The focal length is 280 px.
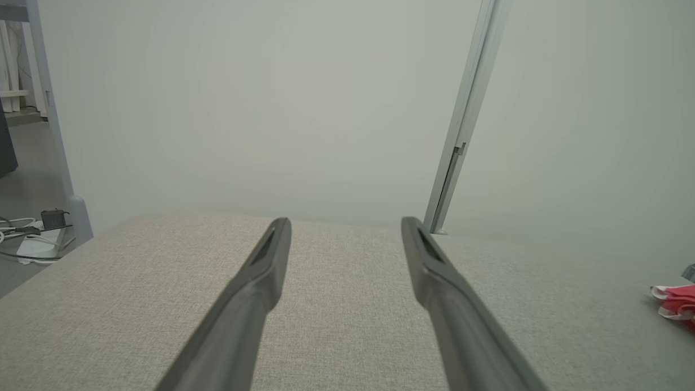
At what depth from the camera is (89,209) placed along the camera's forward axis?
2.451 feet

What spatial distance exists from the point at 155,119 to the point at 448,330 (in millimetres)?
792

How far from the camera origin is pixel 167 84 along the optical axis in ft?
2.052

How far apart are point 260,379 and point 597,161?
3.176 feet

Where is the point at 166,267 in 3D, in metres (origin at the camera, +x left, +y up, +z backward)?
(0.215, -0.086, -0.332)

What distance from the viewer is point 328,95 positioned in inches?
26.01

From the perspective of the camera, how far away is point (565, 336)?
29.5 cm

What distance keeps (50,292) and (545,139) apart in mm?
991

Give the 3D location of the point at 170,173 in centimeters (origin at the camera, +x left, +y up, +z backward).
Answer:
(45.5, 5.6, -71.4)

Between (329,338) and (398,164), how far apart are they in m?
0.545

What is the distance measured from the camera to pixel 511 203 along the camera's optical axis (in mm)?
812

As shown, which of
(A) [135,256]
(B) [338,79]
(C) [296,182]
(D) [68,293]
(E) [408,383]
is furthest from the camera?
(C) [296,182]

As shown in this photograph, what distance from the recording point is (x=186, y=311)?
0.892ft

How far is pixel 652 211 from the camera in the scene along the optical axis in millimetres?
807

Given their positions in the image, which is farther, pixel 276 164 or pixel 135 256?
pixel 276 164

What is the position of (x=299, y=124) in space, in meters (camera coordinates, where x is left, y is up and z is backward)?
(0.119, 0.174, -0.684)

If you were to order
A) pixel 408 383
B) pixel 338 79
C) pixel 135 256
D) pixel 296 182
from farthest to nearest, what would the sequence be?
pixel 296 182 > pixel 338 79 > pixel 135 256 > pixel 408 383

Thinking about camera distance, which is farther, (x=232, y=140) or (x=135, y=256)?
(x=232, y=140)

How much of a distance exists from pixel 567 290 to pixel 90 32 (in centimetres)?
100.5

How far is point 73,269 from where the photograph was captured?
31.7 centimetres

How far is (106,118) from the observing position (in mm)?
644

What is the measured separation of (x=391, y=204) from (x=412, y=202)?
0.202 feet

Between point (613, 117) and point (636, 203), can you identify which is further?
point (636, 203)
